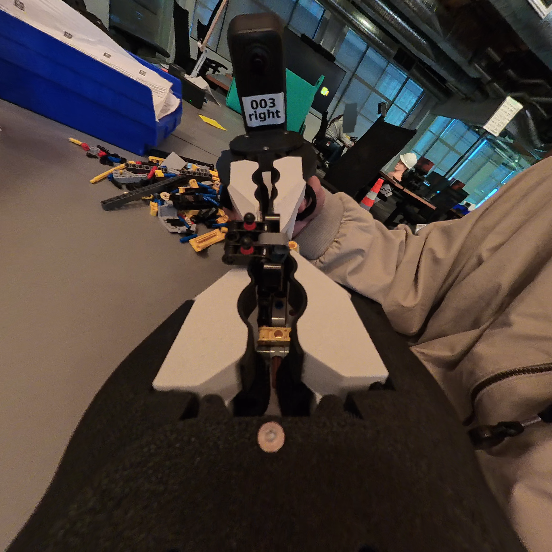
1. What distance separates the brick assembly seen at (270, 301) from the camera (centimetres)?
The camera is 13.0 cm from the brick assembly seen at (270, 301).
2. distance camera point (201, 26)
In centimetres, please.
That's 300.4 cm.
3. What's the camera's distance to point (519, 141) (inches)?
175.0 in from the camera.
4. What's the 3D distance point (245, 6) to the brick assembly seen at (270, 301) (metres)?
7.393 m
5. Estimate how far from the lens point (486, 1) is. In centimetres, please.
Around 317.5 cm.
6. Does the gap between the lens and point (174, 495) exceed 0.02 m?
Yes.
